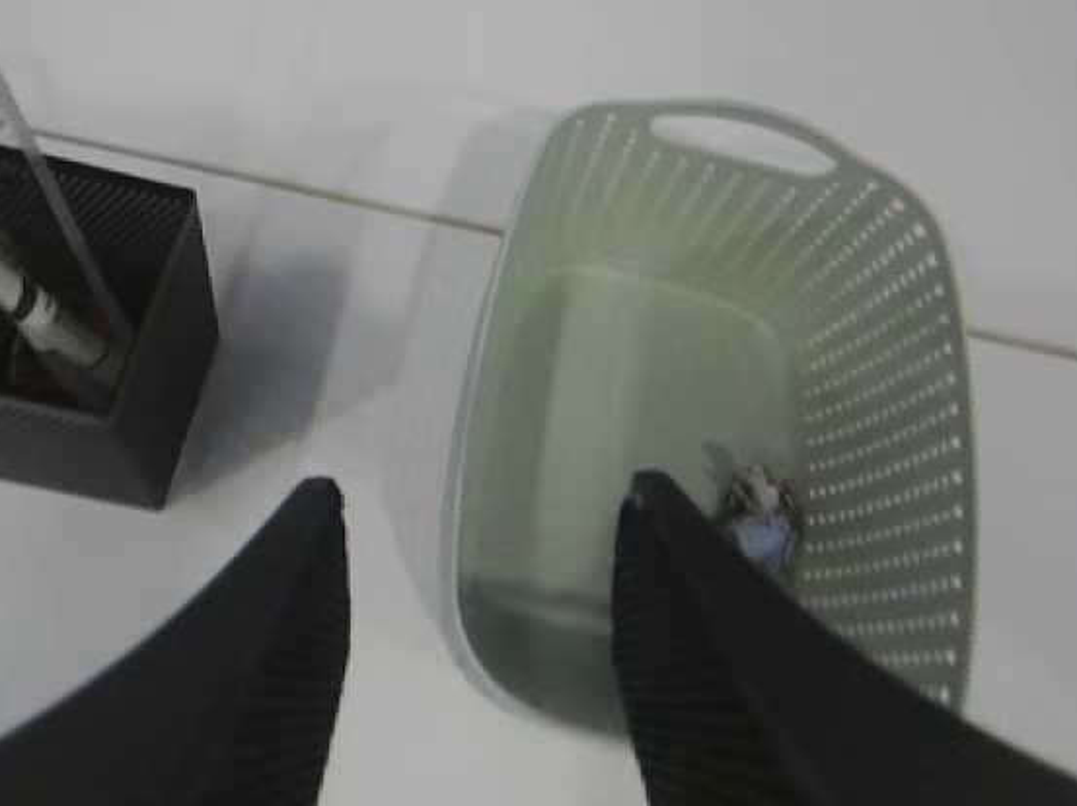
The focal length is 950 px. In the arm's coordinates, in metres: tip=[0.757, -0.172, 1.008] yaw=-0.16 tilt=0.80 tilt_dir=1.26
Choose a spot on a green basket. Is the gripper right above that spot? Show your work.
Green basket: pixel (692, 298)
Spot straight below the gripper: (364, 608)
Offset right in the image ≈ 0.136 m
Offset up in the image ≈ 0.125 m
Image right, in the arm's axes = (cos(yaw), sin(yaw)) = (cos(-0.16), sin(-0.16)) = (0.987, -0.159)
Image up, in the arm's axes = (-sin(yaw), cos(yaw)) = (0.159, 0.987)
Move = offset right × image right + offset up × image up = 0.136 × (0.987, -0.159) + 0.125 × (0.159, 0.987) = (0.154, 0.102) m
New position = tip + move = (0.757, -0.172) + (0.154, 0.102) = (0.911, -0.070) m
Length of the move = √(0.154² + 0.102²) = 0.185 m
Lined up (within 0.02 m)? 0.185 ≥ 0.02, so no
